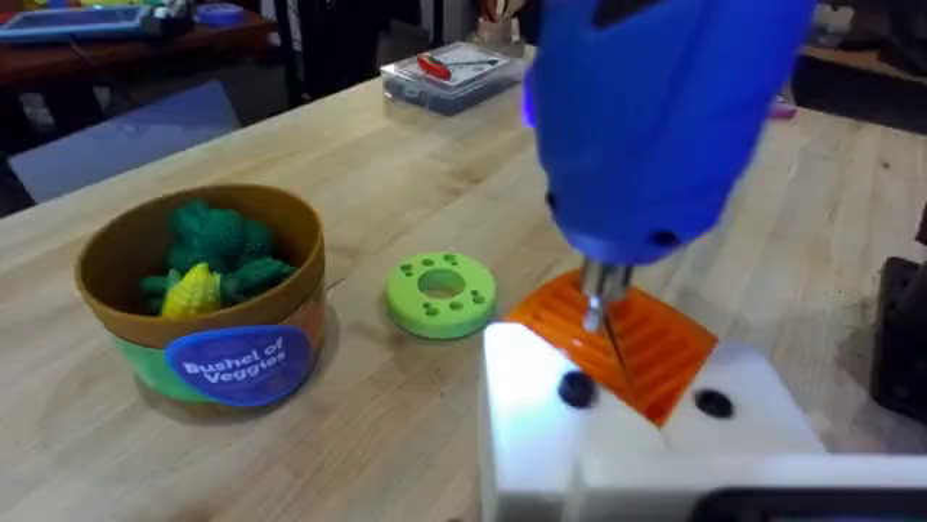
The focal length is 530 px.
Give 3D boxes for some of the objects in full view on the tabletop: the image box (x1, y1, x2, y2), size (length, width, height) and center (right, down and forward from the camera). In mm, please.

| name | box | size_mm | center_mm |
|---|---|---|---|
| green ring | [113, 336, 214, 402] | [42, 7, 72] | [-170, 76, 304] |
| green ring | [385, 252, 497, 339] | [84, 82, 19] | [-18, 29, 418] |

